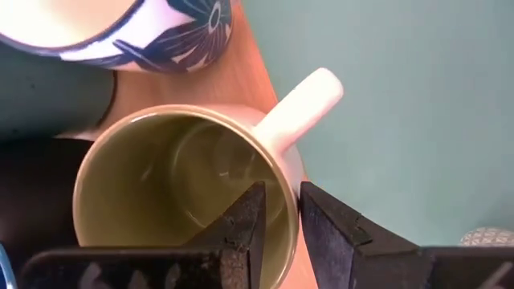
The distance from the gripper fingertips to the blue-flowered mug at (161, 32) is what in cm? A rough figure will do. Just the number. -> 8
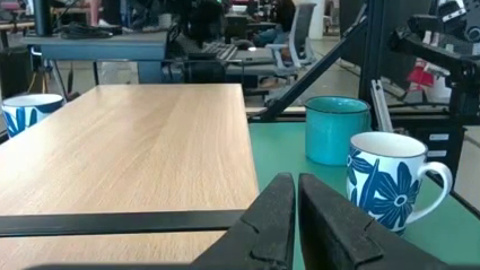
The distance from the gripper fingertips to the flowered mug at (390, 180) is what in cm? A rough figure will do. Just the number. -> 30
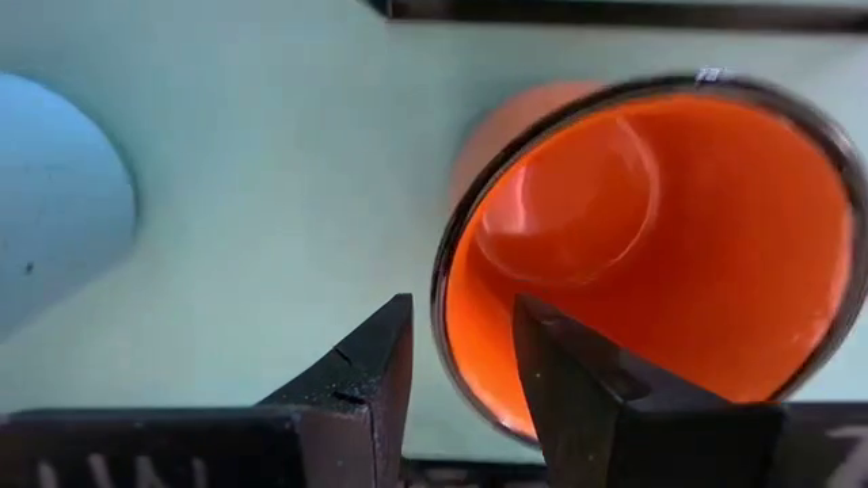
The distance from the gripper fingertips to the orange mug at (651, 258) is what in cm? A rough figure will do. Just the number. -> 11
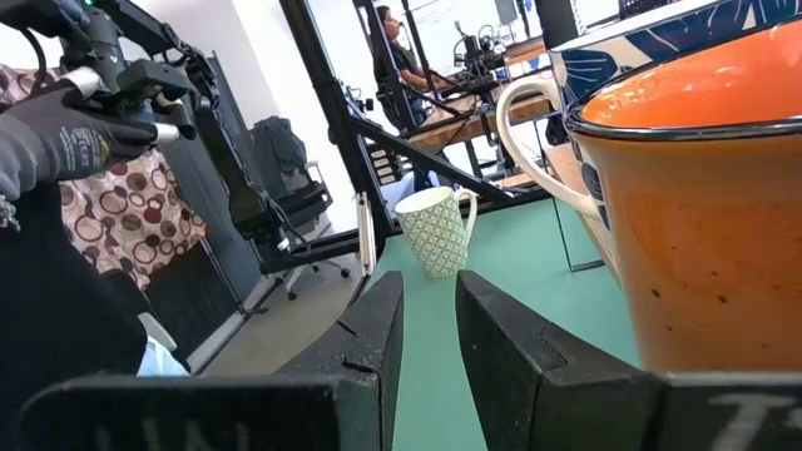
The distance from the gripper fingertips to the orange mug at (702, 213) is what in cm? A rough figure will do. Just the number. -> 6
